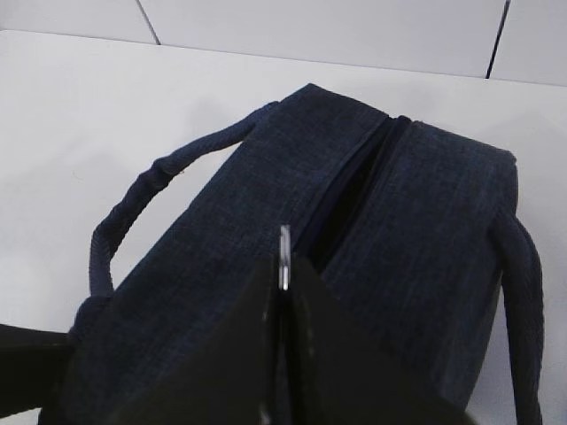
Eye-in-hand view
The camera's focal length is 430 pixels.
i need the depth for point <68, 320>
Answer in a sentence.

That's 372 mm.

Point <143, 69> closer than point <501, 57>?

Nope.

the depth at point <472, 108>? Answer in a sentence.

The depth is 423 mm.

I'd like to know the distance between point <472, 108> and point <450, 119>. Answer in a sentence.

They're about 24 mm apart.

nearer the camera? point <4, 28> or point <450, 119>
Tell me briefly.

point <450, 119>

